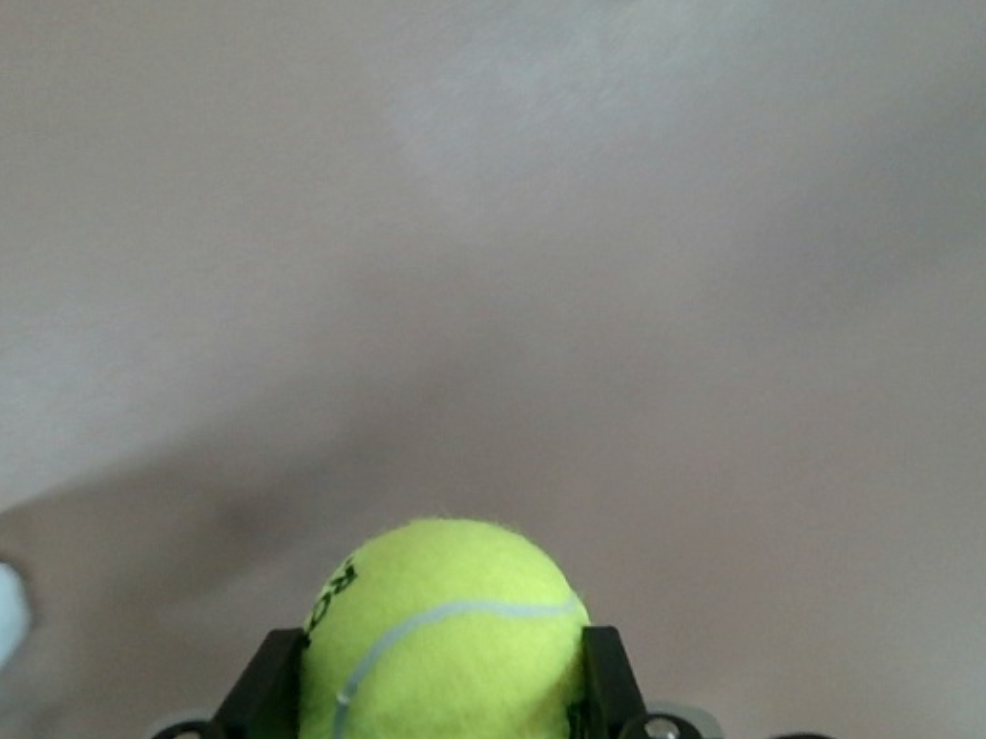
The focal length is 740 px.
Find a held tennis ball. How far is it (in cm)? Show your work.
Position in the image: (446, 675)
Edge pixels: (300, 682), (581, 682)
Size in the image = 581 - 300 = 281 px
Actual size ≈ 5.4 cm
Distance = focal length · actual size / size in the image = 740 · 5.4 / 281 = 14.2 cm
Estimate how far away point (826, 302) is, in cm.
38.2
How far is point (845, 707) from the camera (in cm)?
45.0
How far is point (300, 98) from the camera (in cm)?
35.3
